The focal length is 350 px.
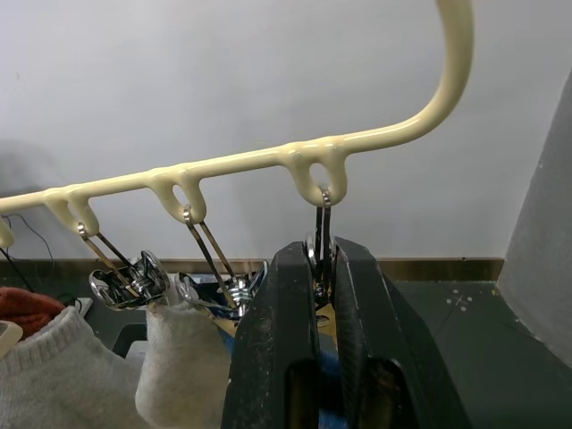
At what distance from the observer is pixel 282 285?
0.08 meters

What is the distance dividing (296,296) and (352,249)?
0.080 feet

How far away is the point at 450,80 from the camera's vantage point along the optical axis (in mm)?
84

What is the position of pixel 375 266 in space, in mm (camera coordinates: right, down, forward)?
(21, 13, 82)

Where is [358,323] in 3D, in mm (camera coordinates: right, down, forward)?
(14, 21, 67)

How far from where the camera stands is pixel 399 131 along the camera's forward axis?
96 millimetres

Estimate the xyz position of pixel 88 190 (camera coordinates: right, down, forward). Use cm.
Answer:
(-7.2, -0.8, 12.6)

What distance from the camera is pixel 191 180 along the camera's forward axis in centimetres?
11.6

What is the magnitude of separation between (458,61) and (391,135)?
0.02 m

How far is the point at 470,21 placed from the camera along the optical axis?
76 millimetres

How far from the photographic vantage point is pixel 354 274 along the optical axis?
7.8 centimetres

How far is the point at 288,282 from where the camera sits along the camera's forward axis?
0.08 m

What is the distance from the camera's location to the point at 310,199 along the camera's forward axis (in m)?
0.11

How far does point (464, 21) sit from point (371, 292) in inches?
2.45

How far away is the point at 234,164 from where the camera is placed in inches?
4.39
